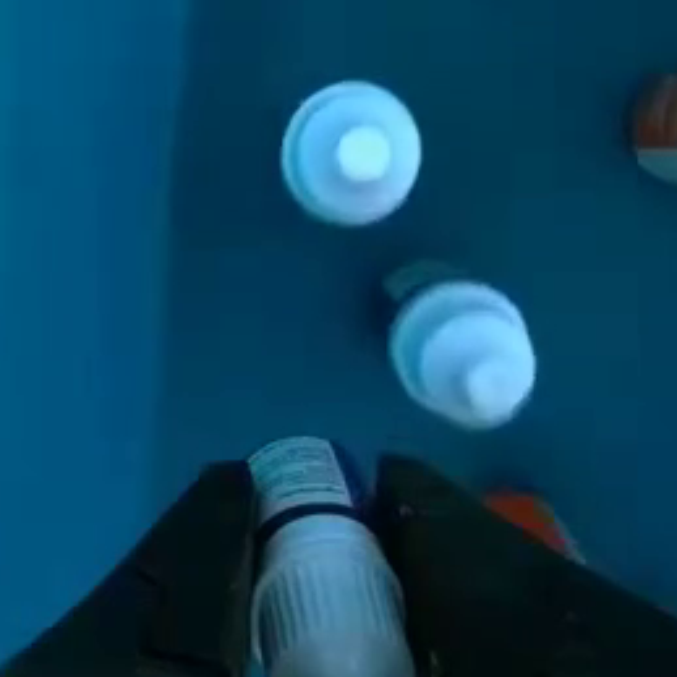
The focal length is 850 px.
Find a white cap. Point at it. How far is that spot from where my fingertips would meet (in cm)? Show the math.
Where the fingertips would meet: at (305, 480), depth ~ 11.0 cm
White cap: at (351, 139), depth ~ 10.9 cm
Ahead = object depth - fingertip depth = 10.9 - 11.0 = -0.1 cm
Right of the fingertips ~ 0.6 cm
Down from the fingertips ~ -4.4 cm
Total distance = sqrt(ahead**2 + right**2 + down**2) = sqrt((-0.1)**2 + 0.6**2 + (-4.4)**2) = 4.4 cm
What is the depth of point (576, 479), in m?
0.150
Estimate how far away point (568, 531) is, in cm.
15.1
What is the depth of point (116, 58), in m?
0.139
